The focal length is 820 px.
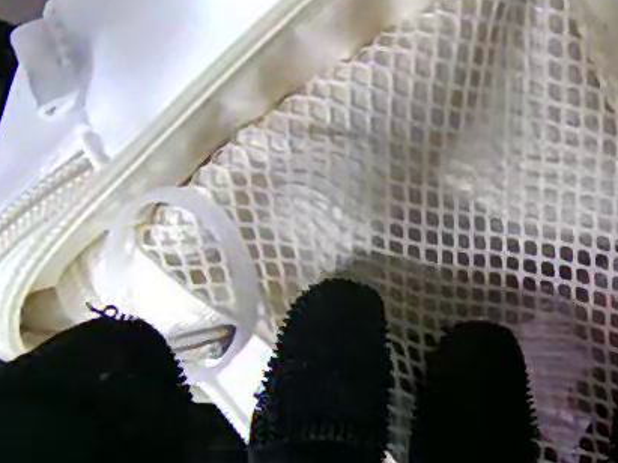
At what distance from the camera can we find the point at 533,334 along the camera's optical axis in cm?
10.8

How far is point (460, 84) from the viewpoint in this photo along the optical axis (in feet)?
0.34

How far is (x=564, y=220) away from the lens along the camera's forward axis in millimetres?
104

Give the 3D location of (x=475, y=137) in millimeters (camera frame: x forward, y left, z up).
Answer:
(106, -22, 12)

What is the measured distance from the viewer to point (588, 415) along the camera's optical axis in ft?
0.35

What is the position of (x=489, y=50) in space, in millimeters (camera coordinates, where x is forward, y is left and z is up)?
(104, -23, 22)

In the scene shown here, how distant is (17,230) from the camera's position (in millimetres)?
128

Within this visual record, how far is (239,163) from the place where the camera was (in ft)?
0.37

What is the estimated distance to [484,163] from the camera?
4.18 inches

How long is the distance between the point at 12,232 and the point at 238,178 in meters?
0.04

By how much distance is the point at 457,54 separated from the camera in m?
0.10

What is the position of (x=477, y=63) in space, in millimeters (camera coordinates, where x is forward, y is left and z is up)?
(104, -21, 21)

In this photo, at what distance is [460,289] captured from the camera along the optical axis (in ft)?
0.36
